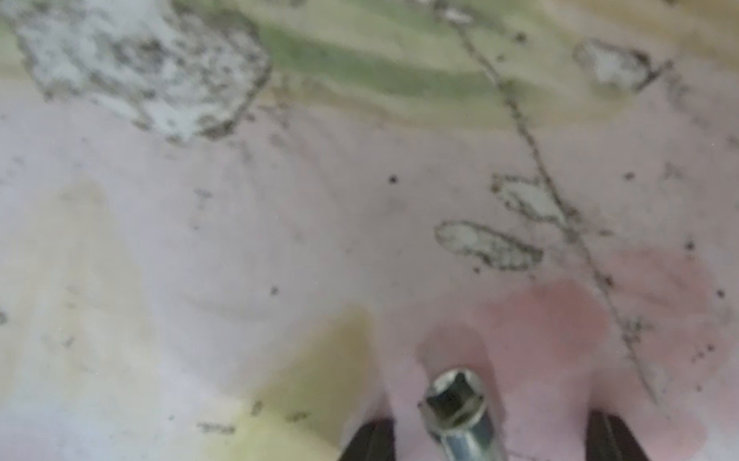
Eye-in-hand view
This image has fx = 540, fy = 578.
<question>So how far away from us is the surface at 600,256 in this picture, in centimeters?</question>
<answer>7.6 cm</answer>
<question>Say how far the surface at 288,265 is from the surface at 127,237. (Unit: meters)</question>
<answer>0.022 m</answer>
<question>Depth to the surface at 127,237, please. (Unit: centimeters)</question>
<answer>8.6 cm</answer>
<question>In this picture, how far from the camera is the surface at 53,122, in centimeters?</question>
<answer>7.7 cm</answer>
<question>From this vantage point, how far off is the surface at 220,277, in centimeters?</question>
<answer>8.7 cm</answer>
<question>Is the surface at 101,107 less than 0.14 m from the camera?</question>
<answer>yes</answer>
